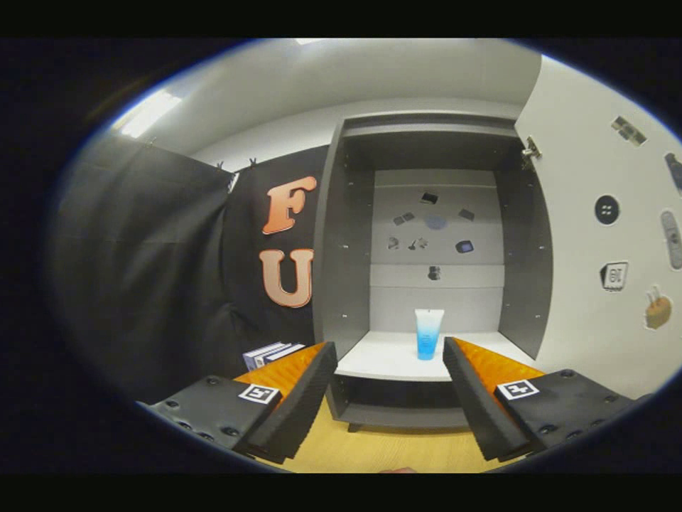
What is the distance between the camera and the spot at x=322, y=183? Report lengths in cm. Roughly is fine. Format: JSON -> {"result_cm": 40}
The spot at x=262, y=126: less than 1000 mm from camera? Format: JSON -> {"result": false}
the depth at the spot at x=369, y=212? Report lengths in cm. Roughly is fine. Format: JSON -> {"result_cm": 65}
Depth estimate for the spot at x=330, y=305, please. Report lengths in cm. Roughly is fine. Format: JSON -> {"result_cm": 42}
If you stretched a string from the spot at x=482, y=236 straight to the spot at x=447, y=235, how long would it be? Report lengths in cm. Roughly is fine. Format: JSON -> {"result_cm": 11}
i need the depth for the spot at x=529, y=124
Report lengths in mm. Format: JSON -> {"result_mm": 274}
